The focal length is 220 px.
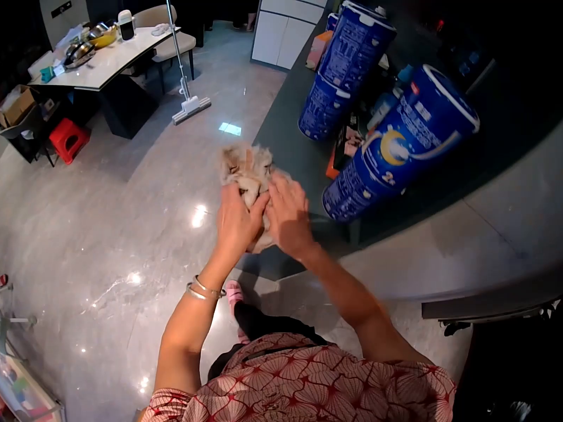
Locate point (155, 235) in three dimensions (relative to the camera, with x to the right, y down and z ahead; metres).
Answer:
(-0.800, 0.159, 1.206)

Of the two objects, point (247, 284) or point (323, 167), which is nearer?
point (323, 167)

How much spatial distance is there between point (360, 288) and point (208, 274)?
26.1 cm

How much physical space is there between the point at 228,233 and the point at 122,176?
141.9 centimetres

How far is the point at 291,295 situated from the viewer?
122.5cm

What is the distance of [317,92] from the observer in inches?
15.58

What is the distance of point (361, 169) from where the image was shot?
0.31 metres

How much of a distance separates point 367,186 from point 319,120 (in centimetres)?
21.7

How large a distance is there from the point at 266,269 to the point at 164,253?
0.63 meters

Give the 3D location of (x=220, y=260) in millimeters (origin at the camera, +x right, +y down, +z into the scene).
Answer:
(-93, 76, 315)

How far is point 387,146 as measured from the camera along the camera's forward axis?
249 millimetres

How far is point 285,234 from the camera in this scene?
0.36m

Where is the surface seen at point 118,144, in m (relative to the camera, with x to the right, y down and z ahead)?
(-1.267, -0.533, 1.291)

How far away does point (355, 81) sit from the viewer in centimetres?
33.4

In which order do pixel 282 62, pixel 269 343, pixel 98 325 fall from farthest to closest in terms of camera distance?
1. pixel 282 62
2. pixel 98 325
3. pixel 269 343

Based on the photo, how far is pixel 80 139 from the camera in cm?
112.4

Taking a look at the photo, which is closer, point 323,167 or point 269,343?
point 269,343

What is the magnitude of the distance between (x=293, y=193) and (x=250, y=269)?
3.102ft

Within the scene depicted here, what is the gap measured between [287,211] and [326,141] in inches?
9.45

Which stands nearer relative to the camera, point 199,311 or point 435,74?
point 435,74

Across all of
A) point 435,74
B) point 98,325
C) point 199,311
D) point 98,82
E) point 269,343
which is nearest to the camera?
point 435,74

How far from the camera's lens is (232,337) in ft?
3.43

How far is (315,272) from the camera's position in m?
0.36
